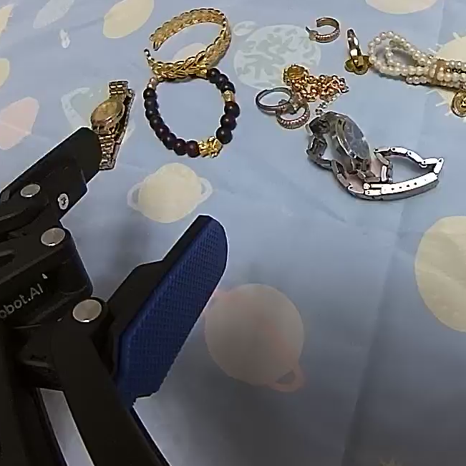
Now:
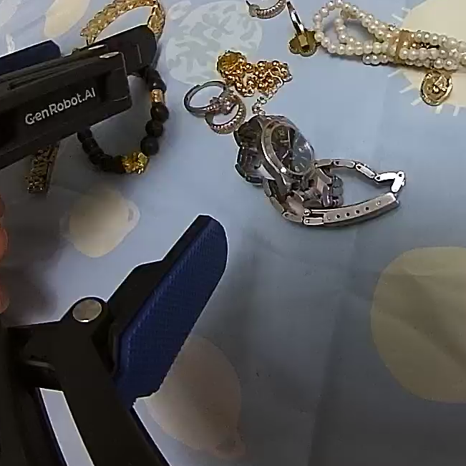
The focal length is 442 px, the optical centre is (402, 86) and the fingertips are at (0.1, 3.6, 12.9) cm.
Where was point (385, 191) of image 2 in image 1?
[428, 172]
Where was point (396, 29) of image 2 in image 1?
[434, 58]
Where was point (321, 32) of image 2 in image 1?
[373, 56]
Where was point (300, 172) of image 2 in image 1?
[361, 157]
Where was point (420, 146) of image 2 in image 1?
[452, 144]
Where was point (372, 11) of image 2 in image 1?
[415, 43]
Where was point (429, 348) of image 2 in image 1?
[460, 291]
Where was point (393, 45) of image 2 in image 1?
[432, 69]
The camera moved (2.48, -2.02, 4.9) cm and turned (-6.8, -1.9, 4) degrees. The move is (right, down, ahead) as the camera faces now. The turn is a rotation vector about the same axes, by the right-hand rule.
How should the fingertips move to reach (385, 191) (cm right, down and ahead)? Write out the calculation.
In image 1: (428, 172)
Lens distortion: small
With the camera's turn undone = (428, 172) rotated by (6.8, 1.9, -4) degrees = (446, 116)
Shift in y = 116 - 191 = -75 px
Pixels from centre = 116 - 86 = 30 px
Depth = (focal length * move down - pixels from centre * move ahead) / shift = (442 * (-2.02) - 30 * 4.9) / (-75) = (-892.84 - 147) / (-75) = -1039.84 / (-75) = 13.9 cm
Right of the camera = (x - centre x) * depth / focal length = (385 - 402) * 13.9 / 442 = -0.5 cm
Down from the camera = (y - centre y) * depth / focal length = (191 - 86) * 13.9 / 442 = 3.3 cm
From the fingertips = (right, down, depth) - fingertips = (-0.5, 3.3, 13.9) - (0.1, 3.6, 12.9) = (-0.6, -0.3, 1.0) cm
Is that point where the fingertips would close? maybe
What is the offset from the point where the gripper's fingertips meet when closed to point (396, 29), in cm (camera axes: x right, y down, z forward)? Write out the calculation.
In image 1: (434, 58)
Lens distortion: small
With the camera's turn undone = (434, 58) rotated by (6.8, 1.9, -4) degrees = (445, 2)
Shift in x = 445 - 396 = 49 px
Pixels from centre = 445 - 402 = 43 px
Depth = (focal length * move right - pixels from centre * move ahead) / shift = (442 * 2.48 - 43 * 4.9) / 49 = (1096.16 - 210.7) / 49 = 885.46 / 49 = 18.1 cm
Right of the camera = (x - centre x) * depth / focal length = (396 - 402) * 18.1 / 442 = -0.2 cm
Down from the camera = (y - centre y) * depth / focal length = (29 - 86) * 18.1 / 442 = -2.3 cm
From the fingertips = (right, down, depth) - fingertips = (-0.2, -2.3, 18.1) - (0.1, 3.6, 12.9) = (-0.3, -5.9, 5.2) cm
Is that point where the fingertips would close? no
